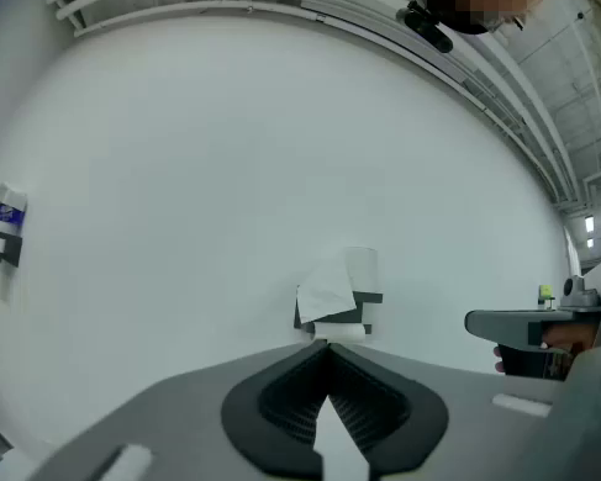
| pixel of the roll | (x=362, y=270) |
